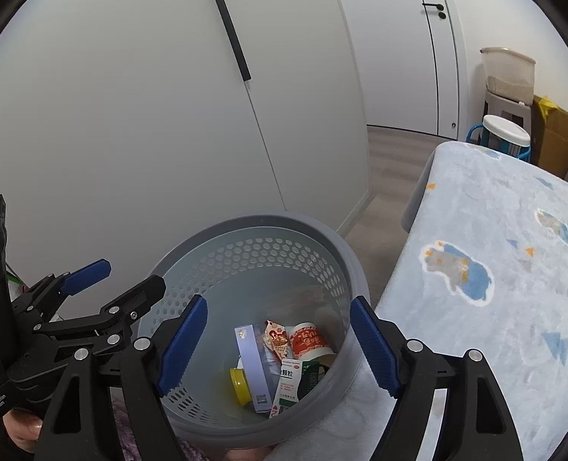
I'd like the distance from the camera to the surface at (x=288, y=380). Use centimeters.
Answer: ~28.3cm.
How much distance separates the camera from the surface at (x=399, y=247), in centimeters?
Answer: ~77.2cm.
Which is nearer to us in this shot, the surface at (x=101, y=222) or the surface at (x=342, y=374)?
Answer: The surface at (x=342, y=374).
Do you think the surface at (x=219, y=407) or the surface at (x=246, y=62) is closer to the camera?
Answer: The surface at (x=219, y=407).
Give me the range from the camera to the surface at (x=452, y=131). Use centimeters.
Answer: ~122.3cm.
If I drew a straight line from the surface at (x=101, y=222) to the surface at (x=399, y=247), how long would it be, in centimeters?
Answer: ~86.3cm.
